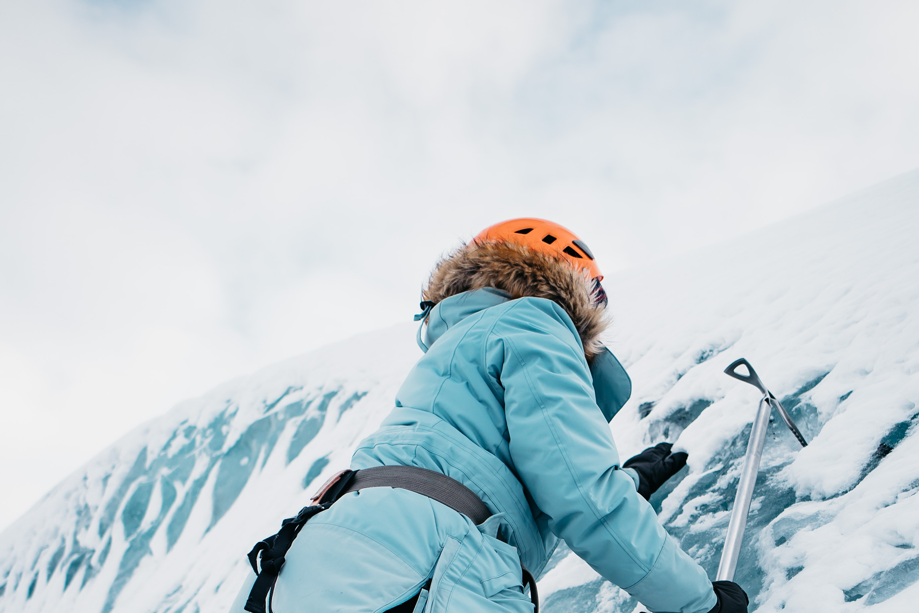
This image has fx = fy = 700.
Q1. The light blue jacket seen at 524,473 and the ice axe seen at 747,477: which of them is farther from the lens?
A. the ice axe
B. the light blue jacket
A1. A

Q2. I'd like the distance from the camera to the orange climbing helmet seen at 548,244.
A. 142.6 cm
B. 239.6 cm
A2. A

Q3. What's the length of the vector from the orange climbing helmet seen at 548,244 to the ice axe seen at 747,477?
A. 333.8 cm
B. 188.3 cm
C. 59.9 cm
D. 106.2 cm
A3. C

